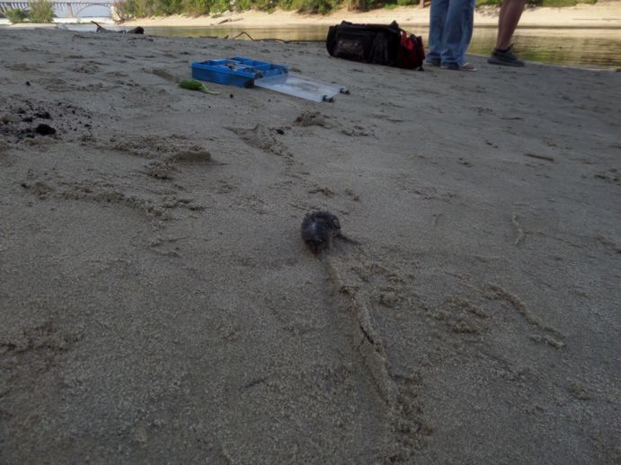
Euclidean the red and black bag seen at (376, 45)–the blue plastic tackle box seen at (235, 71): 1.1 m
the red and black bag seen at (376, 45) major axis length: 0.5 m
the red and black bag seen at (376, 45) depth estimate: 2.3 m
depth to the blue plastic tackle box: 1.4 m
